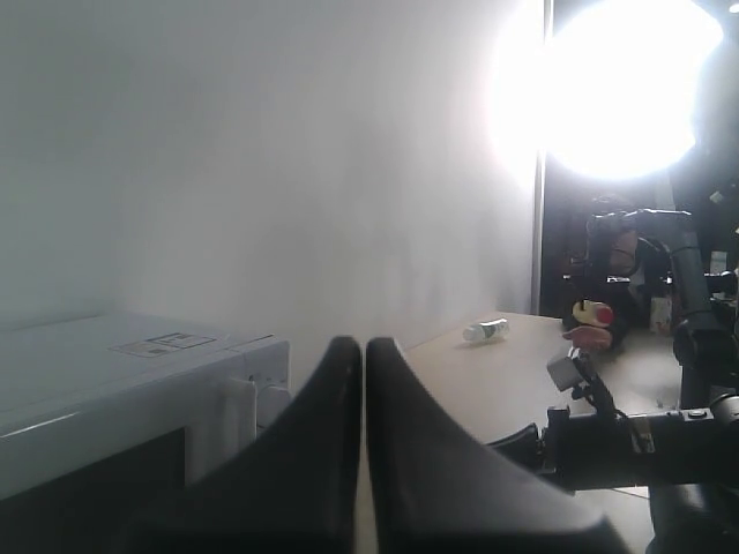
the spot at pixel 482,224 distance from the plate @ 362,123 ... not in this picture
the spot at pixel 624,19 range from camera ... 2.26m
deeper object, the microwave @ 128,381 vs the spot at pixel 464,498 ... the microwave @ 128,381
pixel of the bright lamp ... 629,82
